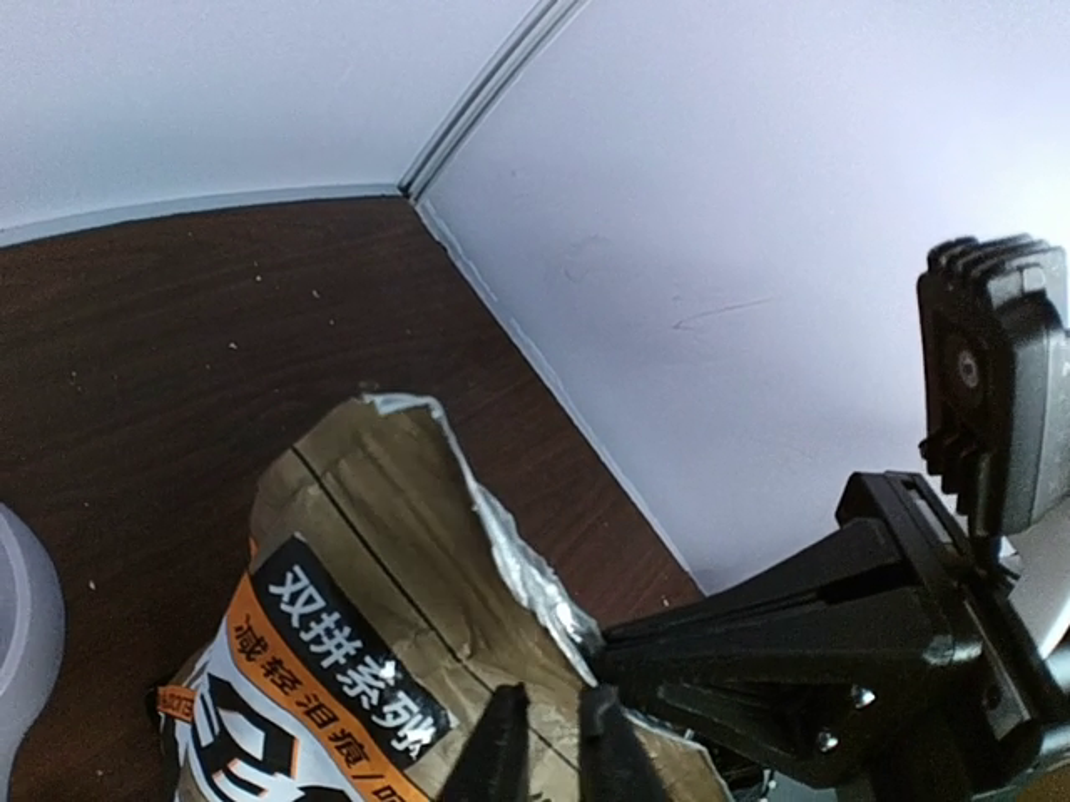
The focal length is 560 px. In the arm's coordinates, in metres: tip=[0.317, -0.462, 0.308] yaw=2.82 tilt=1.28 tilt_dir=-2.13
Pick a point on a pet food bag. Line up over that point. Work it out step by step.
Pet food bag: at (353, 560)
Spot straight below the gripper: (461, 734)
Error right in the picture: about -0.036 m
Error up in the picture: about 0.028 m
Picture right, in the arm's axes = (cos(yaw), sin(yaw)) = (cos(2.82), sin(2.82)) = (-0.949, 0.316)
Picture up, in the arm's axes = (-sin(yaw), cos(yaw)) = (-0.316, -0.949)
Move = error right * picture right + error up * picture up = -0.036 * (-0.949, 0.316) + 0.028 * (-0.316, -0.949) = (0.025, -0.038) m
Target = tip + move = (0.317, -0.462) + (0.025, -0.038) = (0.342, -0.500) m
Length of the move = sqrt(0.025^2 + (-0.038)^2) = 0.045 m
Lined up before moving (within 0.02 m)? 0.045 >= 0.02, so no
